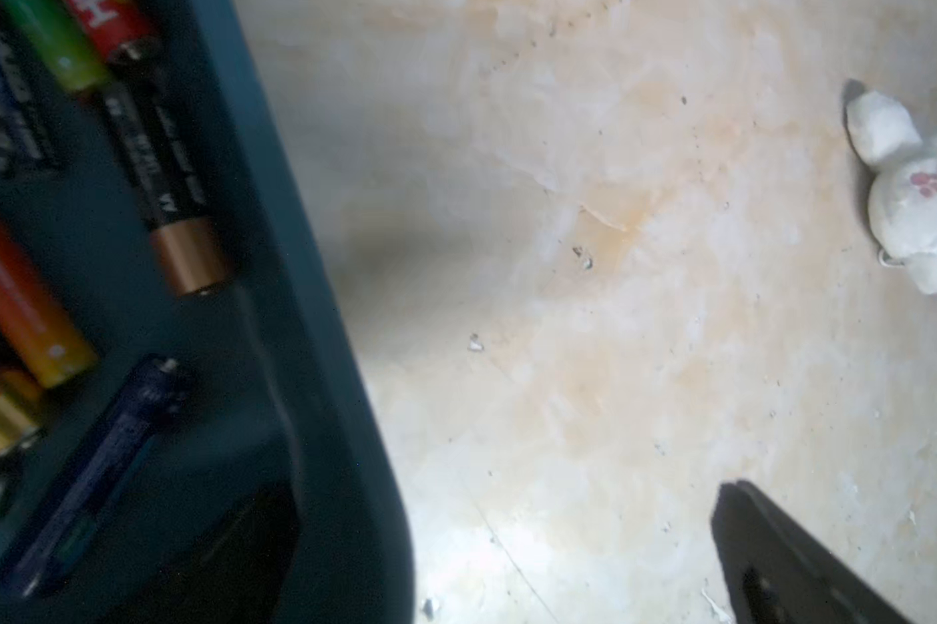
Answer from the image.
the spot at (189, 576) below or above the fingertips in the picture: below
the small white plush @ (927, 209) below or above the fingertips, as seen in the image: above
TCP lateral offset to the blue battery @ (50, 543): left by 10.2 centimeters
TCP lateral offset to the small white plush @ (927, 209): right by 21.7 centimeters
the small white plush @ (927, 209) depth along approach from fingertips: 15.8 centimeters
